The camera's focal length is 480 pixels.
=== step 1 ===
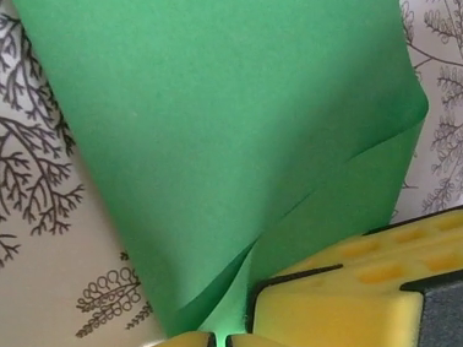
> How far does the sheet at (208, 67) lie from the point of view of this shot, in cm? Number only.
9.5
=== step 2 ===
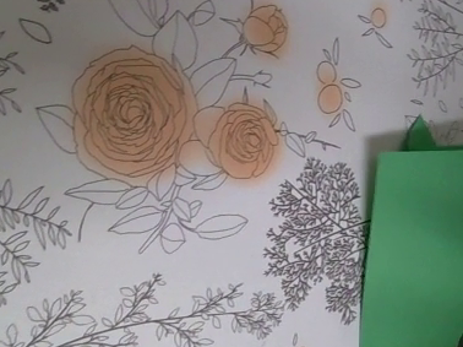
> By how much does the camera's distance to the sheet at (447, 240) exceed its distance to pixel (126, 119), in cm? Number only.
8.3
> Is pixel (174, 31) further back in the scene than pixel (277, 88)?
Nope.
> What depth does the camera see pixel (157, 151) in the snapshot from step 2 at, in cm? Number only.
15.0
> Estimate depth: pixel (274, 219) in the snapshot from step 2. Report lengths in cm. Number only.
17.7
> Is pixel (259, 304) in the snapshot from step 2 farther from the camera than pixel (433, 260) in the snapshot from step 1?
Yep.
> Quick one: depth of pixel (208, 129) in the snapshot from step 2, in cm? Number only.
15.9
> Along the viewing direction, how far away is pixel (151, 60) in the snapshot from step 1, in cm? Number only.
8.7
